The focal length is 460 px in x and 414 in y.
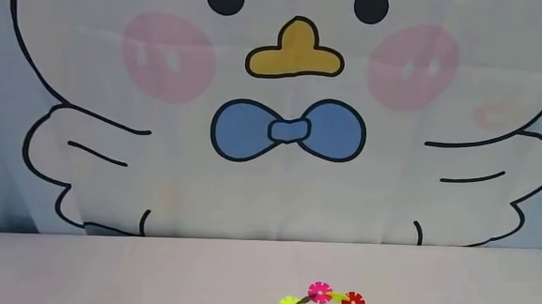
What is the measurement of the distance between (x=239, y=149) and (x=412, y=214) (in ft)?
0.989

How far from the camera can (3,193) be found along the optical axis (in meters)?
0.713

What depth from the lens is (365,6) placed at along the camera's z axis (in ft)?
1.825

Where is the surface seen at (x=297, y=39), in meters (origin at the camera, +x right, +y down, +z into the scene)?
(0.034, -0.150, 0.594)

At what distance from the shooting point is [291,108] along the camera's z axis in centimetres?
64.1

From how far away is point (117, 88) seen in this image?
619mm

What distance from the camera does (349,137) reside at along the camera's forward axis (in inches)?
25.57

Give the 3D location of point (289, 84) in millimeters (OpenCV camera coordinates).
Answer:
(25, -95, 621)

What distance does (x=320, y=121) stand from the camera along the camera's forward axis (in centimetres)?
65.4

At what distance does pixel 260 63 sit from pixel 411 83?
19.4 cm

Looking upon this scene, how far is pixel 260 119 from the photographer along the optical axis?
25.41 inches

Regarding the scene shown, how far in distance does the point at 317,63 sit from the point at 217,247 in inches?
13.79

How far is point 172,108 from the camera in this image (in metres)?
0.629

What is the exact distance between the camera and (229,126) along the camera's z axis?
2.113 feet

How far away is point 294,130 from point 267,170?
8.0cm

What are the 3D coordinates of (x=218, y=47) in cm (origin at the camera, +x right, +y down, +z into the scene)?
(-6.2, -13.5, 58.2)
